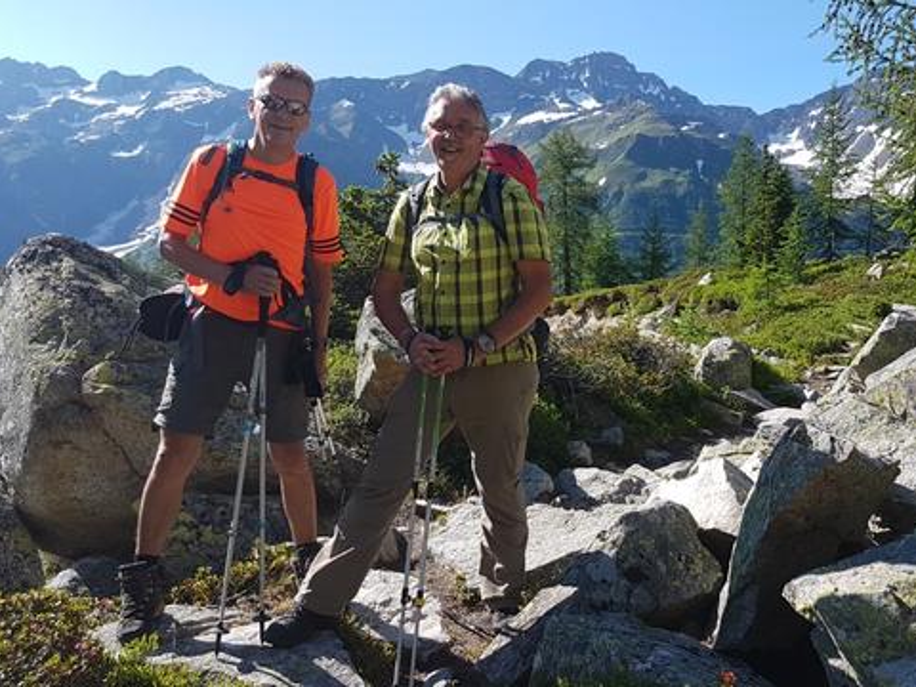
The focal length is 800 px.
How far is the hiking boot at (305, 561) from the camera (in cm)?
559.0
